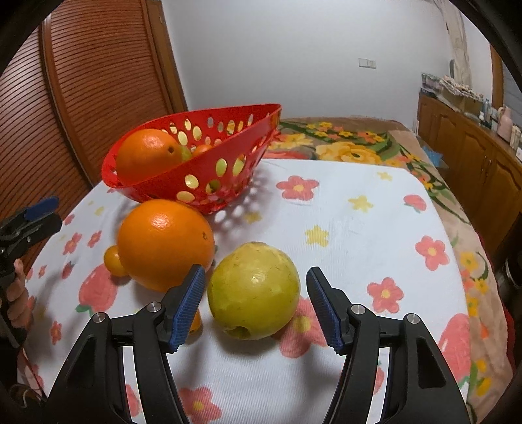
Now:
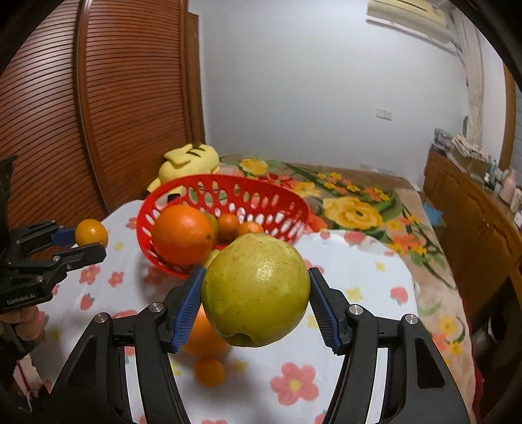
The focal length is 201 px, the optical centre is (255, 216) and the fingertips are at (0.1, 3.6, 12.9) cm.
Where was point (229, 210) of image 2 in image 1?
[205, 144]
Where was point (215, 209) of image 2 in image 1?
[190, 146]
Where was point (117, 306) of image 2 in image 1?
[94, 263]
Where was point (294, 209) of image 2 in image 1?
[270, 116]
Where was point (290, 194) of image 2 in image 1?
[265, 108]
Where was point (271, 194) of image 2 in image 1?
[246, 117]
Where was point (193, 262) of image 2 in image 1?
[160, 176]
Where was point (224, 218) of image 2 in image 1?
[199, 149]
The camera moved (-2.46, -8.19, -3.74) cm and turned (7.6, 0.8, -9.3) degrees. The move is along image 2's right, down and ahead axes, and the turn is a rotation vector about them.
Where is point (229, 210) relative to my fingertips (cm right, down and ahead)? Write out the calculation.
Match in image 1: (205, 144)
Lens distortion: too large to triangulate
Estimated depth: about 37.6 cm
Right of the camera = (x - centre x) * depth / focal length = (229 - 255) * 37.6 / 201 = -4.9 cm
Down from the camera = (y - centre y) * depth / focal length = (210 - 216) * 37.6 / 201 = -1.1 cm
Offset = (right, down, depth) - fingertips = (-4.9, -1.1, 37.6) - (0.1, 3.6, 12.9) = (-5.0, -4.7, 24.7) cm
Would closing now pinch that exact spot? no
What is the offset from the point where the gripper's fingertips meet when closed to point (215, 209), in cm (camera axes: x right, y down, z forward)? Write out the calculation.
Match in image 1: (190, 146)
Lens distortion: too large to triangulate
Estimated depth: about 37.2 cm
Right of the camera: about -7.6 cm
Down from the camera: about -1.2 cm
Offset = (right, down, depth) - fingertips = (-7.6, -1.2, 37.2) - (0.1, 3.6, 12.9) = (-7.7, -4.8, 24.3) cm
Would closing now pinch that exact spot? no
